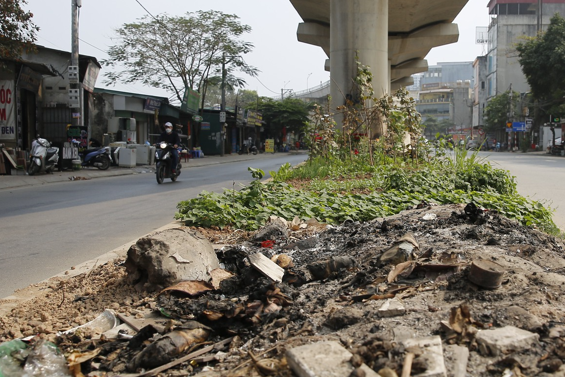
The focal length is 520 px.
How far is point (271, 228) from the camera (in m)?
4.47
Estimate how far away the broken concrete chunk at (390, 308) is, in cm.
225.4
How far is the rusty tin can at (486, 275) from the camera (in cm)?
247.3
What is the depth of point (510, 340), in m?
1.94
